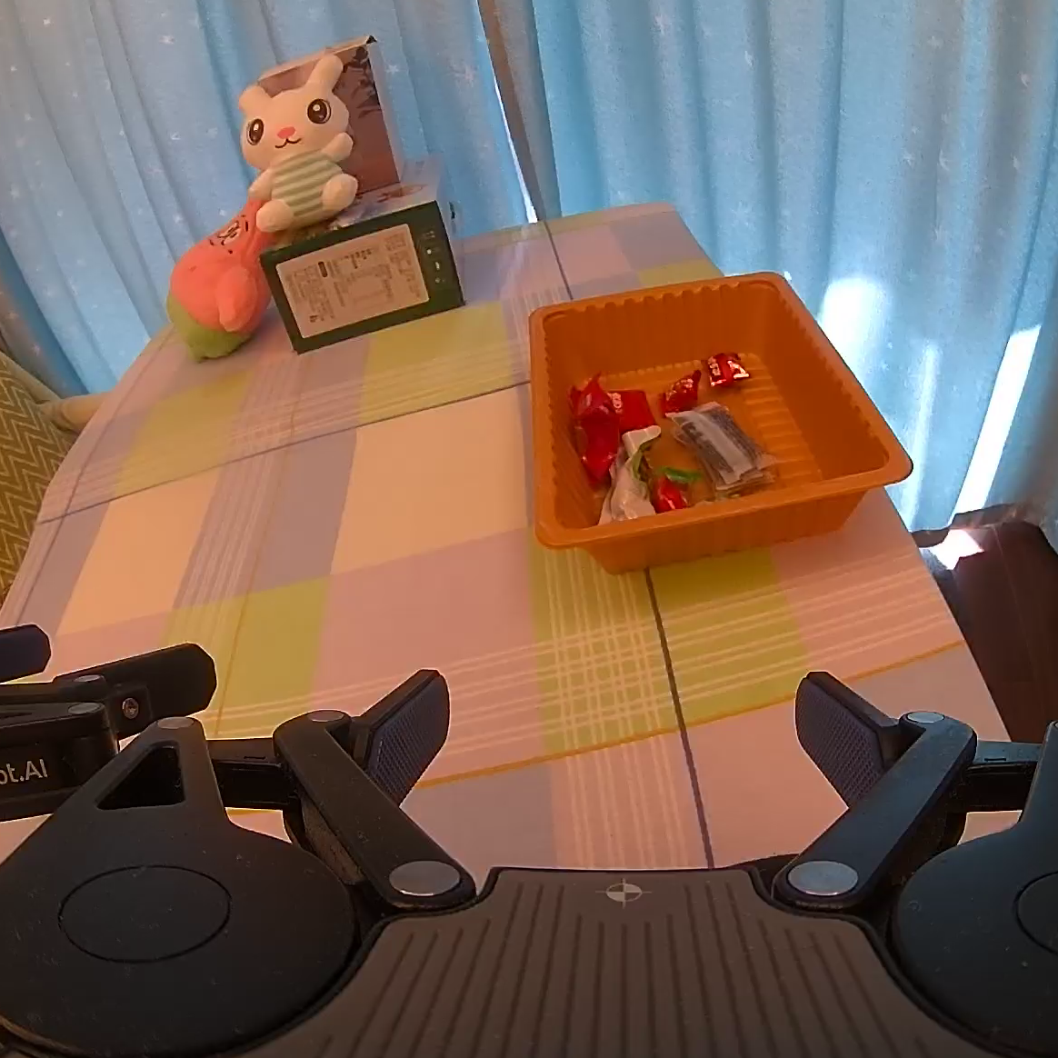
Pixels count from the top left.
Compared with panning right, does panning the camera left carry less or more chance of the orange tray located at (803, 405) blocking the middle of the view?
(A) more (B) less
B
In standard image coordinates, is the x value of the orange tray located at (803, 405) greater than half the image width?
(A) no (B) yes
B
